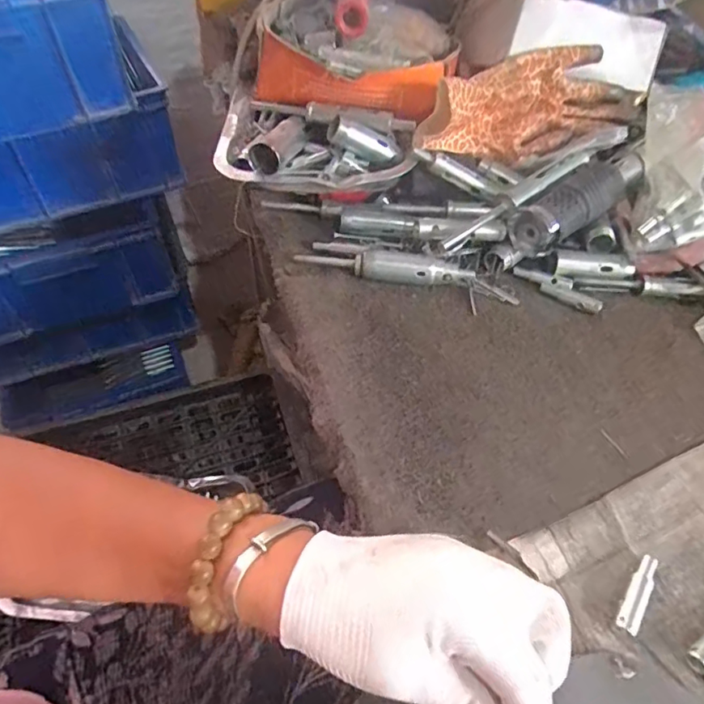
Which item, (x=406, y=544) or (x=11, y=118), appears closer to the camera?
(x=406, y=544)

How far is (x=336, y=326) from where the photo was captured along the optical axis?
1.398 ft

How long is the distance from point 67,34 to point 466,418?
23.83 inches

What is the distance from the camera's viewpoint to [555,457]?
1.197 ft

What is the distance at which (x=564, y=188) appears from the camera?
0.457 metres

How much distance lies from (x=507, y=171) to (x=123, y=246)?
0.537m

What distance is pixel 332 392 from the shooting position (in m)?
0.390

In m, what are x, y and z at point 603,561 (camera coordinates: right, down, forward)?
(0.150, 0.125, 0.321)

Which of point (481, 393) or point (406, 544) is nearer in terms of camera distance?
point (406, 544)

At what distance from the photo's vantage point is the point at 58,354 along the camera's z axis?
3.064 ft

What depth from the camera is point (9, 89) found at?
1.963 feet

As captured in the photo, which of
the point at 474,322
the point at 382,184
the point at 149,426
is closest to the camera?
the point at 474,322

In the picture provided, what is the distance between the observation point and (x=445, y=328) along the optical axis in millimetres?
438

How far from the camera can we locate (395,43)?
50.3 centimetres

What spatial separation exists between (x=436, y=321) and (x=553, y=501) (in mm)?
167

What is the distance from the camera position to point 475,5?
53.9 centimetres

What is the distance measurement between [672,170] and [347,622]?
0.470 m

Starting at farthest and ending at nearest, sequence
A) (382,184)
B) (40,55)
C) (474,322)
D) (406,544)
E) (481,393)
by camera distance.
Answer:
(40,55)
(382,184)
(474,322)
(481,393)
(406,544)

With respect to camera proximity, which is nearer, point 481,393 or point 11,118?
point 481,393

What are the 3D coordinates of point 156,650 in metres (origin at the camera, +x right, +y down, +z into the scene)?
(-0.145, 0.222, 0.399)

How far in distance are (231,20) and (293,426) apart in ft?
1.645

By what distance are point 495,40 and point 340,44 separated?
0.150 metres

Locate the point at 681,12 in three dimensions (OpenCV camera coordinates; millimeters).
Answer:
(322, -332, 525)
